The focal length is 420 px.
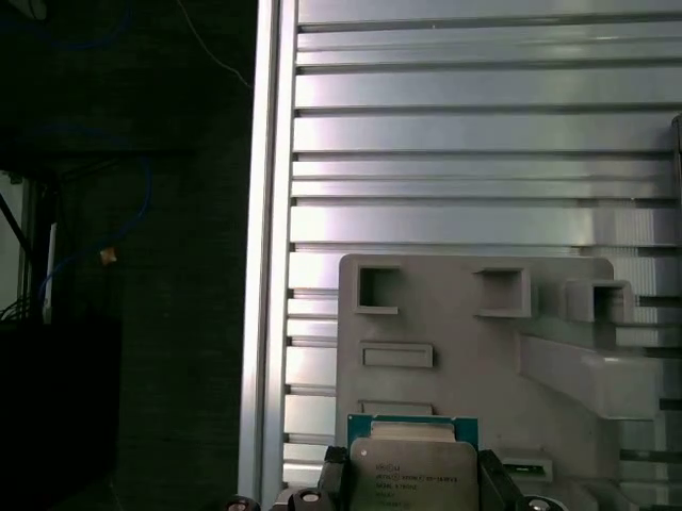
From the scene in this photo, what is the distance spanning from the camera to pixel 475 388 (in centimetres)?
33.3

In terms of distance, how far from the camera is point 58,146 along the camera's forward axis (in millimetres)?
1247

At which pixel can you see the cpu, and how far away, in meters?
(412,467), 0.141 meters

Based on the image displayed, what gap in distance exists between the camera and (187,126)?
4.015 ft

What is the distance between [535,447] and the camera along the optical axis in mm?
326

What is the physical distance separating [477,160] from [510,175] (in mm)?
30

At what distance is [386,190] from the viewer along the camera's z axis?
362 mm

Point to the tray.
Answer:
[459,341]

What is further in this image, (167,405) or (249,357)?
(167,405)

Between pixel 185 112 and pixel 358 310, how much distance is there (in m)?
1.123

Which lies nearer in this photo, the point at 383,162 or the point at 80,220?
the point at 383,162

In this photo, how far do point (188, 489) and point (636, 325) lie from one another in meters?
1.184

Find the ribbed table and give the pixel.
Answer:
(478,161)

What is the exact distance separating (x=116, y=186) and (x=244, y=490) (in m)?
1.124

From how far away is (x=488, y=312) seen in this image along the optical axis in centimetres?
32.8

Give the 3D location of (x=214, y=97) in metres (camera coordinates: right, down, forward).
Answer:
(-0.366, -0.481, 1.227)

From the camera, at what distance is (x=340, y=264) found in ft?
1.153

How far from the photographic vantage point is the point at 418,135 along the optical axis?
1.190 feet

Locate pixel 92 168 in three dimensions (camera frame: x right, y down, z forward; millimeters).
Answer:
(-729, -274, 1232)

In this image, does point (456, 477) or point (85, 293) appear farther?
point (85, 293)
